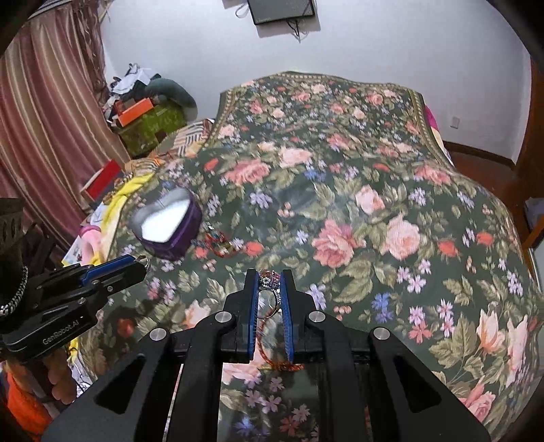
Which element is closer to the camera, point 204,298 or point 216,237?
point 204,298

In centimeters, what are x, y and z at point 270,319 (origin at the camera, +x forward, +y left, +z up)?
(17.2, -0.5, -8.3)

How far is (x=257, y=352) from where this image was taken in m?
0.15

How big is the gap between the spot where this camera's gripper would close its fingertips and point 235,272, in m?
0.09

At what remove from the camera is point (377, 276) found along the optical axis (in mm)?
151

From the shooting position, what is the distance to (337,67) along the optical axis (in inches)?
40.44

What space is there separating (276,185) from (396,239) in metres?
0.15

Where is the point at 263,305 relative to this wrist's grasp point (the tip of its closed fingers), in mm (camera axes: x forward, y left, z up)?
(54, 3, -37)

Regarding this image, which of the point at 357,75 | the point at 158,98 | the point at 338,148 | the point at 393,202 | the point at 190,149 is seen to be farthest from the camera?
the point at 158,98

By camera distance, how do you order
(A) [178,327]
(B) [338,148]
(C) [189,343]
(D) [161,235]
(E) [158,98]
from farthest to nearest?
(E) [158,98], (B) [338,148], (D) [161,235], (A) [178,327], (C) [189,343]

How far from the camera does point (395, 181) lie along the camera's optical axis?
0.22 meters

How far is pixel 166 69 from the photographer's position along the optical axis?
1.24 m

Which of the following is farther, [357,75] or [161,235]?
[357,75]

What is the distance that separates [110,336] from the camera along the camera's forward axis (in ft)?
0.56

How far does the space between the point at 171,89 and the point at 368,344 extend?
1768mm

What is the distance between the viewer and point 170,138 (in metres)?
1.06

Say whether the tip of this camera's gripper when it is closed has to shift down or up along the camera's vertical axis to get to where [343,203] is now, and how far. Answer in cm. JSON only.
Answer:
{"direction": "up", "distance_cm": 6.0}

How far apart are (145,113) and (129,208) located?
1.32 meters

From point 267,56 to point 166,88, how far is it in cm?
77.4

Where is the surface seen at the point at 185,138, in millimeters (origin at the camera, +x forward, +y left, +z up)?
(994, 422, 461)

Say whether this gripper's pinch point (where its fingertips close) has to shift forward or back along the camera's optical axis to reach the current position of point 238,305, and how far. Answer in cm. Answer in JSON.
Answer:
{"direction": "back", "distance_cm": 4.3}

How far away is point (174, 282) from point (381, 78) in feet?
5.07

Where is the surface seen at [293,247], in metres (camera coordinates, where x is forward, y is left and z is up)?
(0.220, -0.030, -0.024)

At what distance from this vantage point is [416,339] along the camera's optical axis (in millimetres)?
92

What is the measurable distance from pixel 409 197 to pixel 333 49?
1343 mm

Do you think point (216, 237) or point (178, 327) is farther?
point (216, 237)

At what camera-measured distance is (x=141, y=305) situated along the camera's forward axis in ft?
0.64
